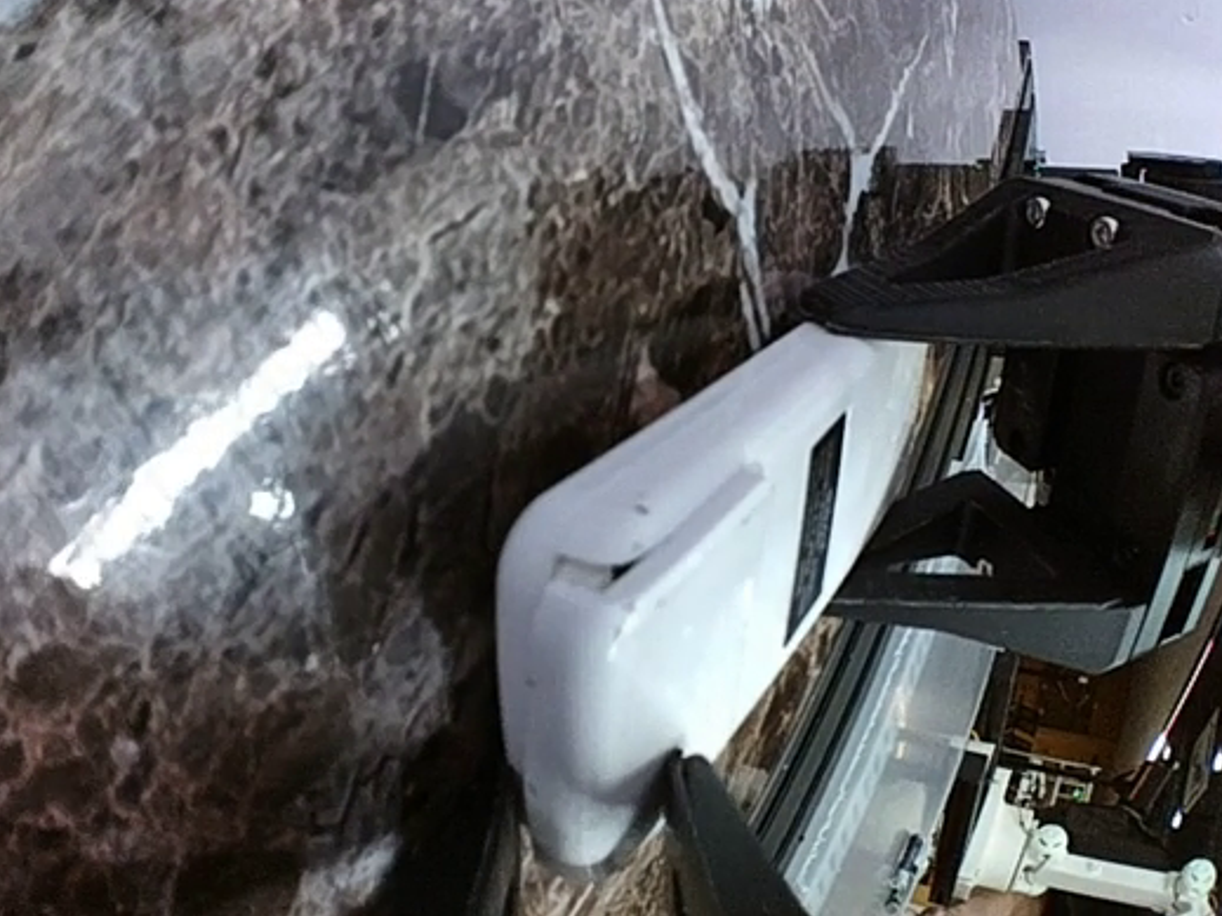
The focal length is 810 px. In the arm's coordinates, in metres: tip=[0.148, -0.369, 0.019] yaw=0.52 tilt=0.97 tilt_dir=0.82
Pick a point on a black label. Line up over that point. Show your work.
Black label: pixel (825, 455)
Going straight down, the gripper lands at: (592, 791)
Gap right in the image ~ 0.046 m
Gap up in the image ~ 0.035 m
Image right, in the arm's axes = (cos(yaw), sin(yaw)) = (cos(0.52), sin(0.52)) = (0.868, 0.497)
Image up, in the arm's axes = (-sin(yaw), cos(yaw)) = (-0.497, 0.868)
Move = gap right * image right + gap up * image up = 0.046 * (0.868, 0.497) + 0.035 * (-0.497, 0.868) = (0.023, 0.053) m
Goal = tip + move = (0.148, -0.369) + (0.023, 0.053) = (0.171, -0.316) m
Length of the move = sqrt(0.023**2 + 0.053**2) = 0.058 m
Lined up before the move (within 0.02 m)? 0.058 >= 0.02, so no
